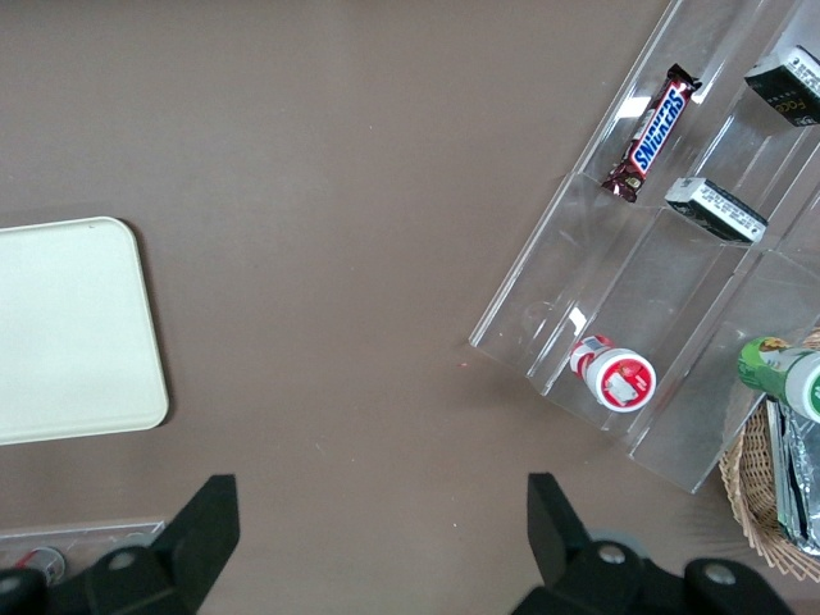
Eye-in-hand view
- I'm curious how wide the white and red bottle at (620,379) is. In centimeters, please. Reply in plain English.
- Something like 4.8 cm.
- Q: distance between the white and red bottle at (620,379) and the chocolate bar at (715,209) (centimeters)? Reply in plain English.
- 17.4 cm or so.
